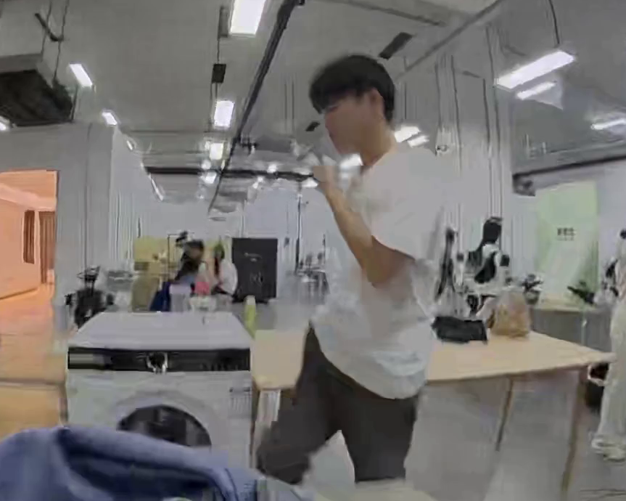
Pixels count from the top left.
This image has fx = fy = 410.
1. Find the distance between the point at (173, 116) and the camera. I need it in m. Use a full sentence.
From where the picture was taken, the point at (173, 116) is about 8.052 m away.
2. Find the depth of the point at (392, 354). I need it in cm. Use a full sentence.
From the lens, the point at (392, 354) is about 93.3 cm away.
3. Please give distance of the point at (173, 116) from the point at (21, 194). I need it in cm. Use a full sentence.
The real-world distance between the point at (173, 116) and the point at (21, 194) is approximately 363.3 cm.
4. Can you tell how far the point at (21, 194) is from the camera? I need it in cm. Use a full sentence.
Relative to the camera, the point at (21, 194) sits at a depth of 548.6 cm.
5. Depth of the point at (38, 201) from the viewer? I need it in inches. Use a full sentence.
The estimated depth of the point at (38, 201) from the camera is 220.4 in.
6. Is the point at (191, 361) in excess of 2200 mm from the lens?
No
